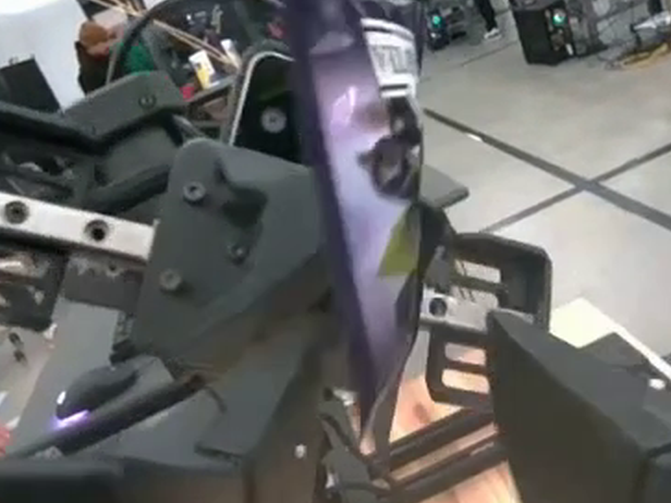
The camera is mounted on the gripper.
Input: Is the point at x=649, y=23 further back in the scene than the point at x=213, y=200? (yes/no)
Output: yes
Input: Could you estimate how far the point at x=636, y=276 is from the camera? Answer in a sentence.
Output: The camera is 7.0 feet from the point at x=636, y=276.
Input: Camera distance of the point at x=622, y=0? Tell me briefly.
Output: Roughly 14.7 feet.
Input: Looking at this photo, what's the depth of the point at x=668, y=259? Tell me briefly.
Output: 7.0 feet.
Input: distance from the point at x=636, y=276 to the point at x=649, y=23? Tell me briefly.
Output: Roughly 9.6 feet in a straight line.
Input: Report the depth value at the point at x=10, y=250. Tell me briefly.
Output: 0.5 feet or so.
